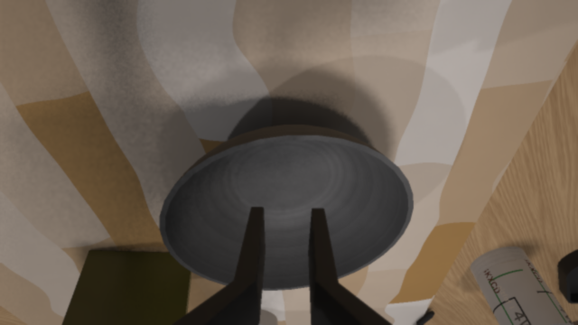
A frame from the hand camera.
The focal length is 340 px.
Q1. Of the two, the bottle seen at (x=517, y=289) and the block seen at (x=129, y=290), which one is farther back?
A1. the bottle

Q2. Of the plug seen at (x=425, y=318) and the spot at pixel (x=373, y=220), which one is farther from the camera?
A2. the plug seen at (x=425, y=318)

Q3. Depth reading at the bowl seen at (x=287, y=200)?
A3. 0.252m

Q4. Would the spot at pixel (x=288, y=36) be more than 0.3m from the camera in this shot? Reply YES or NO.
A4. NO

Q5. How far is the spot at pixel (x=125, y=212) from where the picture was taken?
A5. 0.249m

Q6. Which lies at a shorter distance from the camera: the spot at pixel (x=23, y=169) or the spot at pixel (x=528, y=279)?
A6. the spot at pixel (x=23, y=169)

